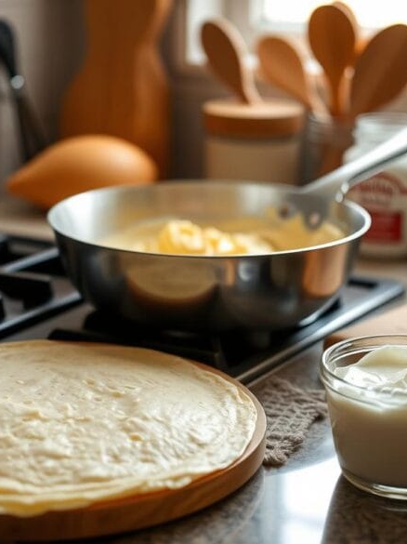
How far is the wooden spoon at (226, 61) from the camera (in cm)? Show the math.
Edges: (216, 18), (244, 104)
Physical span parallel to the image plane ≈ 12.4 cm
Span in pixels = sqrt((244 - 216)^2 + (104 - 18)^2) = 90 px
Focal length ≈ 1140 px
Distance from the camera = focal length * physical span / span in pixels = 1140 * 12.4 / 90 = 157.1 cm
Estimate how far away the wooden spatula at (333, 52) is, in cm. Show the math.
Edges: (312, 12), (344, 111)
Physical span parallel to the image plane ≈ 13.5 cm
Span in pixels = sqrt((344 - 312)^2 + (111 - 12)^2) = 104 px
Distance from the camera = focal length * physical span / span in pixels = 1140 * 13.5 / 104 = 148.0 cm
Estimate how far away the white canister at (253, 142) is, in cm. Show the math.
Edges: (204, 142), (301, 142)
Physical span parallel to the image plane ≈ 13.4 cm
Span in pixels = 301 - 204 = 97 px
Distance from the camera = focal length * physical span / span in pixels = 1140 * 13.4 / 97 = 157.5 cm
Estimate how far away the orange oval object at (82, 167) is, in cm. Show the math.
Edges: (6, 189), (146, 153)
Physical span parallel to the image plane ≈ 19.9 cm
Span in pixels = sqrt((146 - 6)^2 + (189 - 153)^2) = 145 px
Distance from the camera = focal length * physical span / span in pixels = 1140 * 19.9 / 145 = 156.5 cm
